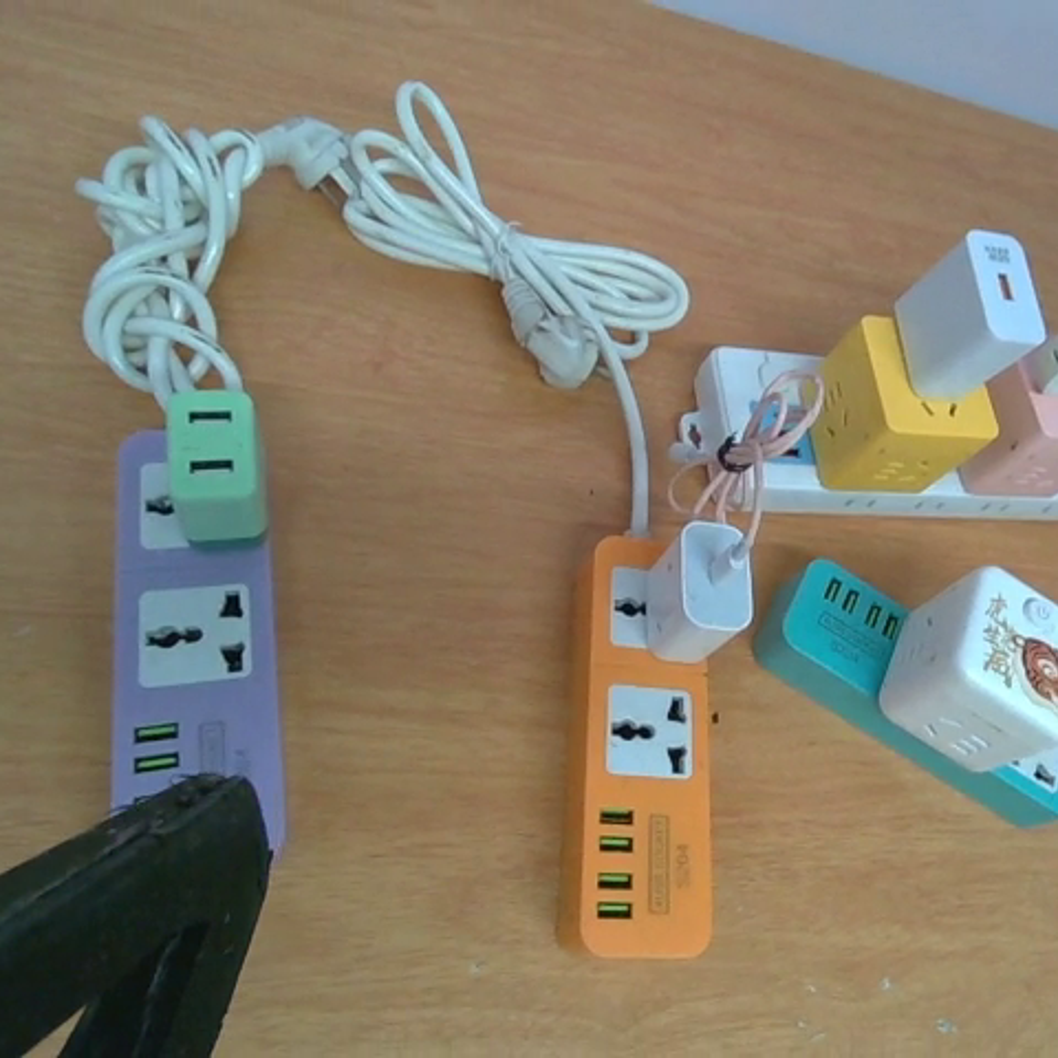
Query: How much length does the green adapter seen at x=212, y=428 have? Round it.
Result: approximately 2 inches
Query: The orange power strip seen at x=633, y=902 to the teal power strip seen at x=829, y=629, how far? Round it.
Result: approximately 6 inches
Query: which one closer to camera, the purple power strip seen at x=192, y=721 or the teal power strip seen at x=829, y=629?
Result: the purple power strip
